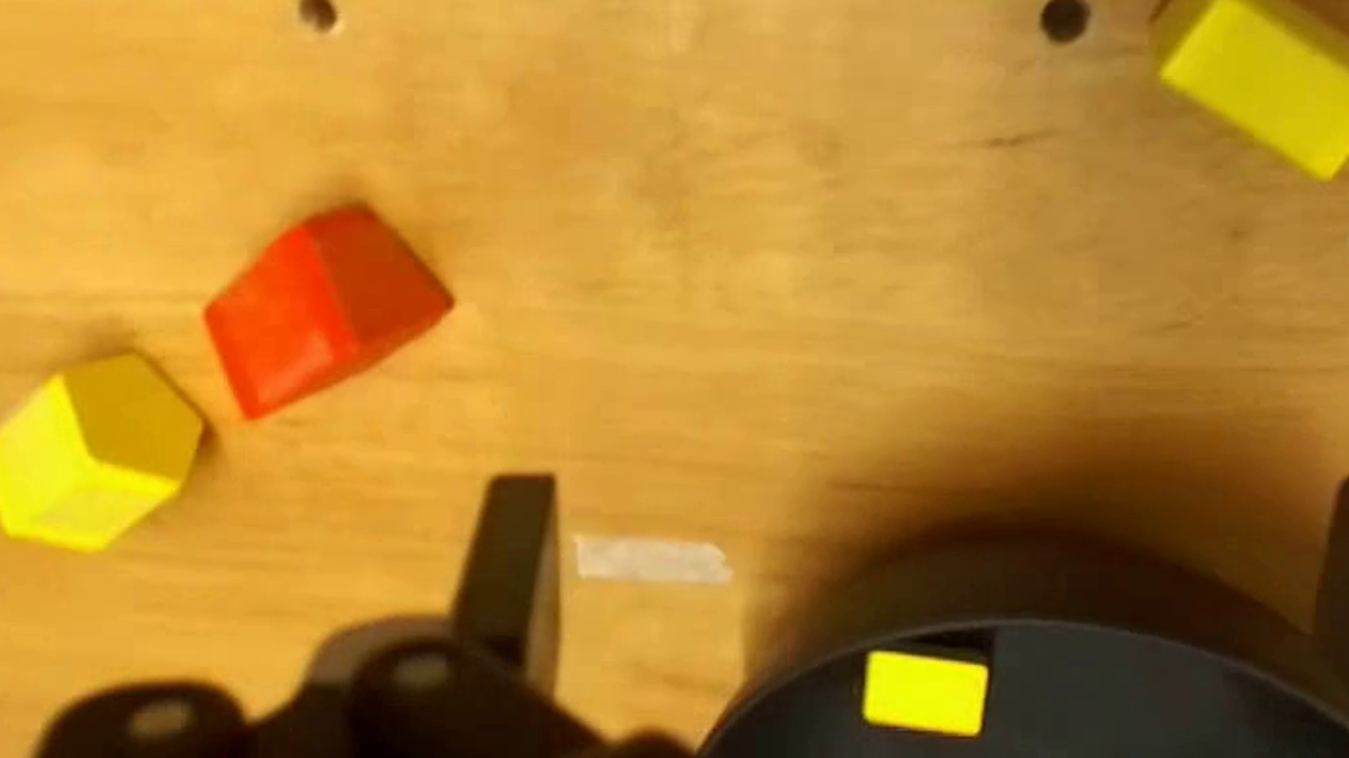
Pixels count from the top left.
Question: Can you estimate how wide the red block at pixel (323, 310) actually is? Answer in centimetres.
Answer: 3.6

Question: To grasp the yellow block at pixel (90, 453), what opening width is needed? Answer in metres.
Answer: 0.055

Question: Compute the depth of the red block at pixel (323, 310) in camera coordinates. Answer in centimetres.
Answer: 31.1

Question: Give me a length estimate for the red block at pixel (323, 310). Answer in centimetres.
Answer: 5.1

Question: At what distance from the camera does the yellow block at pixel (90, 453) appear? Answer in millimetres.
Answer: 345

